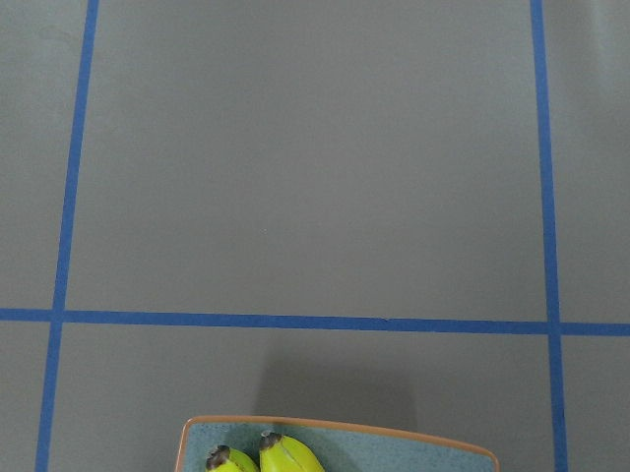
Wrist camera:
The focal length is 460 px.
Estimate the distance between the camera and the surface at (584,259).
37.5cm
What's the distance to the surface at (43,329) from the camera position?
37.6cm
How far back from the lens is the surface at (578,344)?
36.5cm
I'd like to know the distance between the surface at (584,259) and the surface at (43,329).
44.9cm
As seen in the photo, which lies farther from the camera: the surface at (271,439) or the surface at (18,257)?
the surface at (18,257)
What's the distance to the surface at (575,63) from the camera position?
40.0cm
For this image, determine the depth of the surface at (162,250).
38.4cm
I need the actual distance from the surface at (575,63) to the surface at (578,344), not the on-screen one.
24.3cm
